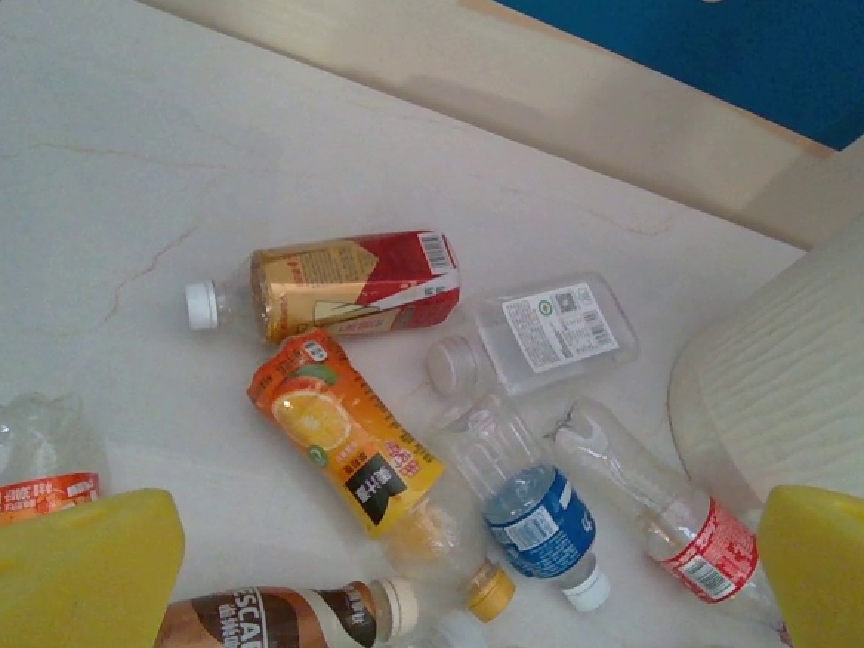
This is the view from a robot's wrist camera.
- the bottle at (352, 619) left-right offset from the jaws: left 2.4 inches
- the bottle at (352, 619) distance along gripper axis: 5.5 inches
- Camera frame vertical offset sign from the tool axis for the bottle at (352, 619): down
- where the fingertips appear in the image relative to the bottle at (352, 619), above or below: above
